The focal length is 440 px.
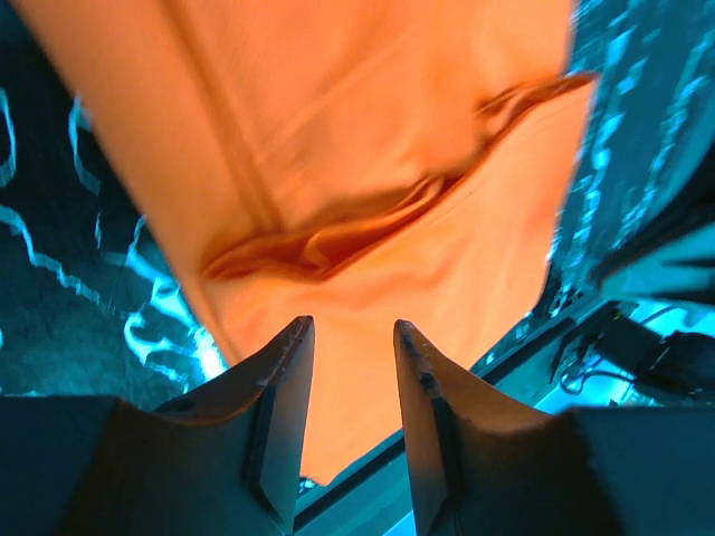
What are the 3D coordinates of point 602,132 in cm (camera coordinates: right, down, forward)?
(18.3, -10.5, 32.4)

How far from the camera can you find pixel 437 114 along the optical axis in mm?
200

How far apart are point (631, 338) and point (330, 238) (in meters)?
0.490

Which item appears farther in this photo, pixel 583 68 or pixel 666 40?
pixel 666 40

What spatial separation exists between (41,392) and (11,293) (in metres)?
0.046

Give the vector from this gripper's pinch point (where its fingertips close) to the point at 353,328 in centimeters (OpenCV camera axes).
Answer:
(-0.1, 1.1, 8.1)

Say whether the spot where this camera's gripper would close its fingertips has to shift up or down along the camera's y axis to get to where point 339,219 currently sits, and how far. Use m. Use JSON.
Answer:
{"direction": "up", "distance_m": 0.043}

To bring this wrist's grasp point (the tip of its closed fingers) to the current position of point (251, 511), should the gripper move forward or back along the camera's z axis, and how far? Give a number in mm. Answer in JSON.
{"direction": "back", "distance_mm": 79}

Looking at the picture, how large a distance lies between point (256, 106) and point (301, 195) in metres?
0.040

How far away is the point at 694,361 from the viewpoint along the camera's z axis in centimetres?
47.7

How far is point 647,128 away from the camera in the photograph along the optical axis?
14.76 inches

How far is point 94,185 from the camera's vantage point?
0.132 metres

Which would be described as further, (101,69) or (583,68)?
(583,68)

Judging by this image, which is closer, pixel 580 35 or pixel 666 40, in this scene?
pixel 580 35

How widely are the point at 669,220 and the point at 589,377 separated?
0.385m

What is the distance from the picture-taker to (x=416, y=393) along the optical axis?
3.98 inches

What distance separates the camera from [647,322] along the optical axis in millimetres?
592

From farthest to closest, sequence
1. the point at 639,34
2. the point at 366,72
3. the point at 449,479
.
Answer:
1. the point at 639,34
2. the point at 366,72
3. the point at 449,479

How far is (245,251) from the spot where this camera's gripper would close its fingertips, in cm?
5.6

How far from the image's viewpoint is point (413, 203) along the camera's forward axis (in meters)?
0.207

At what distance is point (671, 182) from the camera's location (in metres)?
0.484

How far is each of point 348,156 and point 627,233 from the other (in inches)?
16.45

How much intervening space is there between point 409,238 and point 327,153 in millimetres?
63

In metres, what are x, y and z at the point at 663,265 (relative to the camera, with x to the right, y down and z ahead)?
(0.170, -0.004, 0.242)

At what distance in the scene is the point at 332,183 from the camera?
0.594 feet

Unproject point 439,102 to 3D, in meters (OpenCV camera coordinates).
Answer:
(0.037, -0.078, 0.198)

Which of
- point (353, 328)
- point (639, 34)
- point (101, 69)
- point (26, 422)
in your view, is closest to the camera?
point (26, 422)
